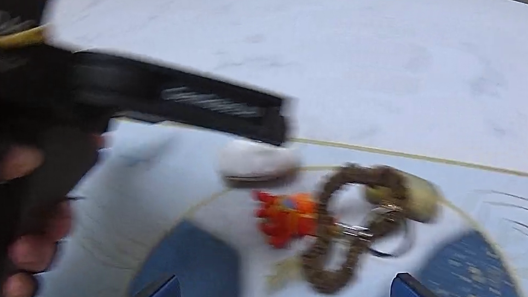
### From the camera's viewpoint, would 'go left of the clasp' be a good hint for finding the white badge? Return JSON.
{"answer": "yes"}

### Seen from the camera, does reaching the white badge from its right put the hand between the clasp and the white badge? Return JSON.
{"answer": "yes"}

